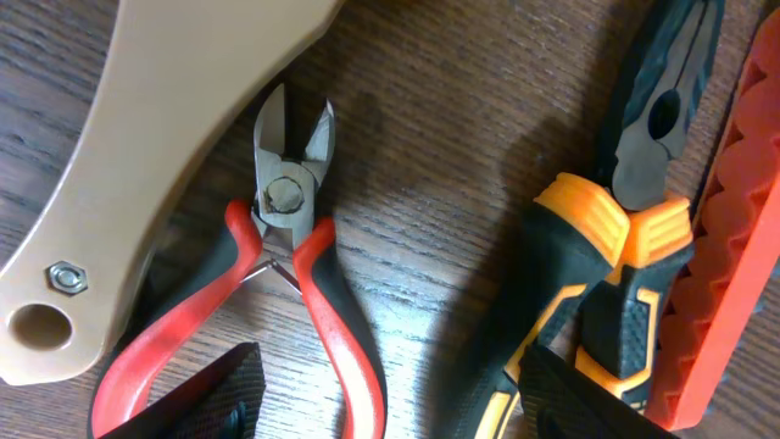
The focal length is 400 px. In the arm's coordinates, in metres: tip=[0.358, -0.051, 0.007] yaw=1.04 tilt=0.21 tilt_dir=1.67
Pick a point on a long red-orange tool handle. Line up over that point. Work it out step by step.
Long red-orange tool handle: at (716, 293)
Going straight down, the gripper lands at: (377, 330)
Error right in the picture ≈ 0.089 m
Error up in the picture ≈ 0.012 m
Picture right, in the arm's axes = (cos(yaw), sin(yaw)) = (cos(1.04), sin(1.04)) = (0.506, 0.862)
Picture up, in the arm's axes = (-sin(yaw), cos(yaw)) = (-0.862, 0.506)
Move = error right × picture right + error up × picture up = 0.089 × (0.506, 0.862) + 0.012 × (-0.862, 0.506) = (0.035, 0.083) m
Goal = tip + move = (0.358, -0.051) + (0.035, 0.083) = (0.393, 0.032) m
Distance to move = √(0.035² + 0.083²) = 0.090 m
Lined up before the move (within 0.02 m)? 0.090 ≥ 0.02, so no
